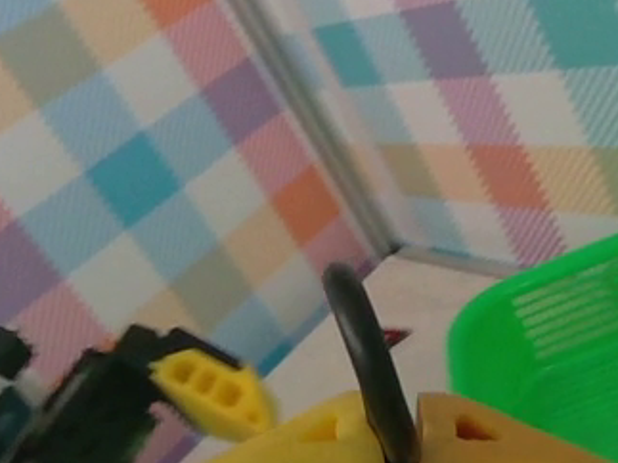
From the viewpoint of this photo, the spot at pixel (69, 6) is 34.2 inches away.
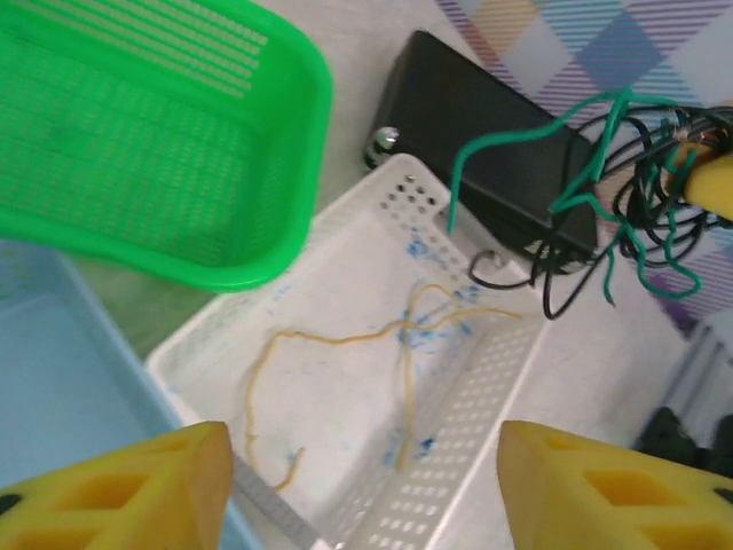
From the viewpoint of this photo, the spot at pixel (568, 360) is 20.6 inches away.
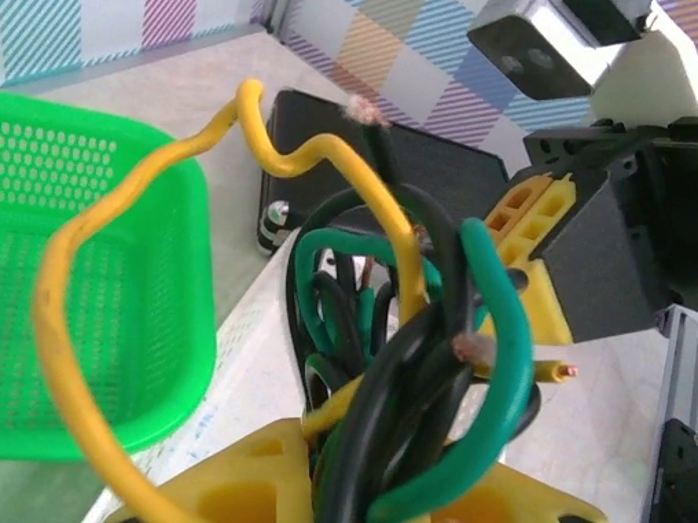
From the viewpoint of this photo, the spot at pixel (449, 335) is 2.8 inches away.
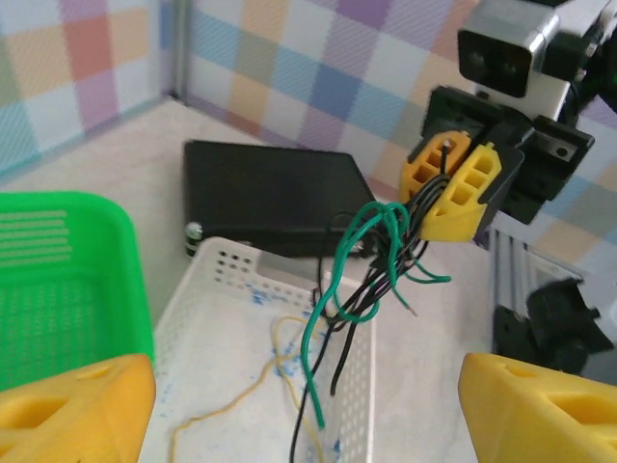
From the viewpoint of this photo, the spot at pixel (207, 118) is 30.3 inches away.
